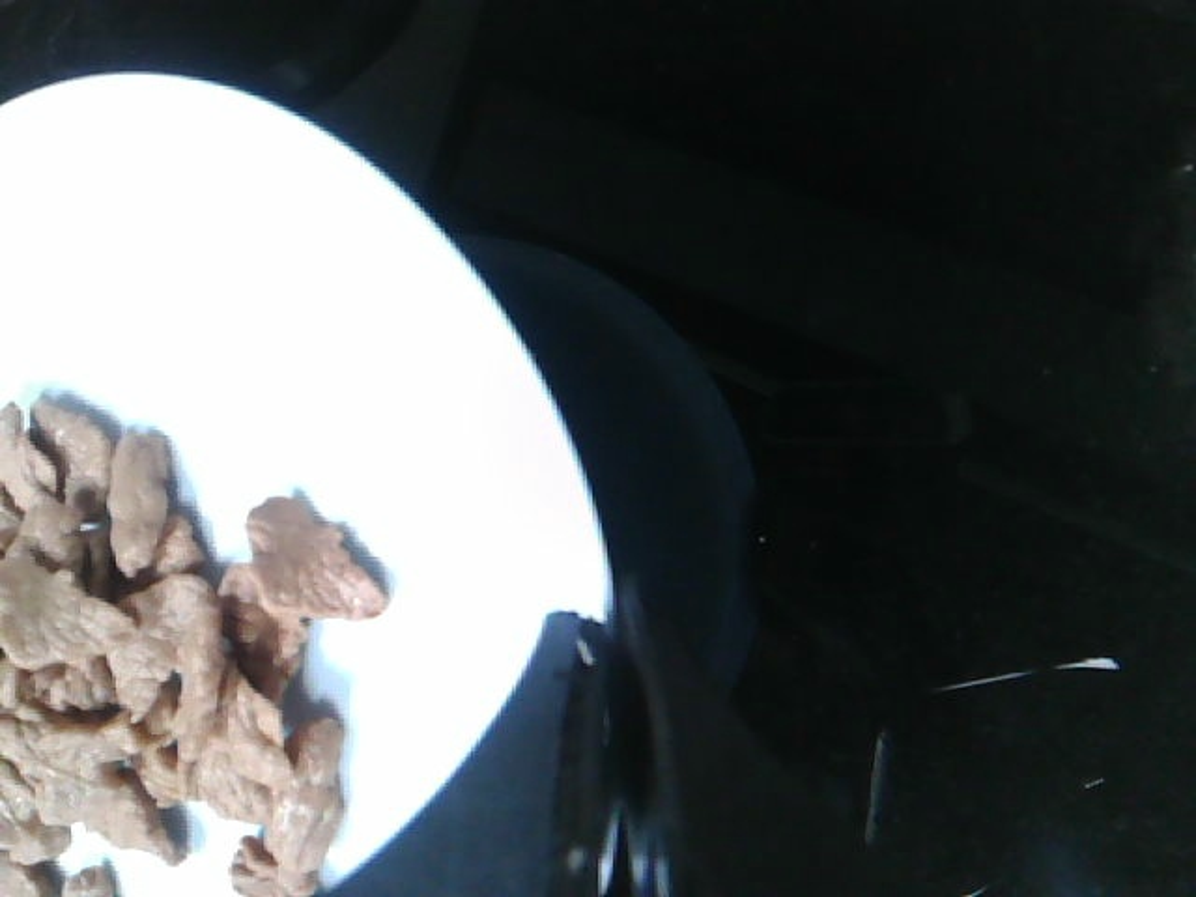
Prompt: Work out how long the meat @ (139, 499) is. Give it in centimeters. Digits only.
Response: 2.7

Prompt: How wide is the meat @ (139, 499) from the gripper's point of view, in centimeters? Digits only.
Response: 1.1

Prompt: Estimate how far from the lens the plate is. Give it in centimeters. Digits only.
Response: 15.3

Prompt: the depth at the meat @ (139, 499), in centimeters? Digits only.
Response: 17.3

